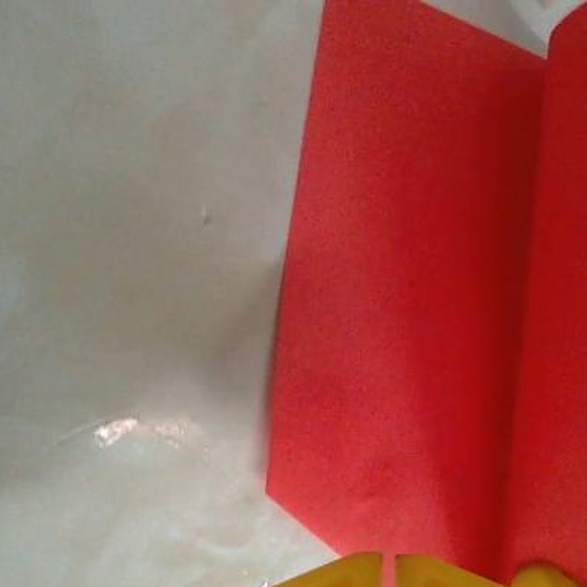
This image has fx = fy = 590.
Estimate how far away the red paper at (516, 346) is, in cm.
15.3
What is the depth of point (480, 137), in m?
0.128
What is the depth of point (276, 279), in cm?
11.0
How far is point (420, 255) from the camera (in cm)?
12.9
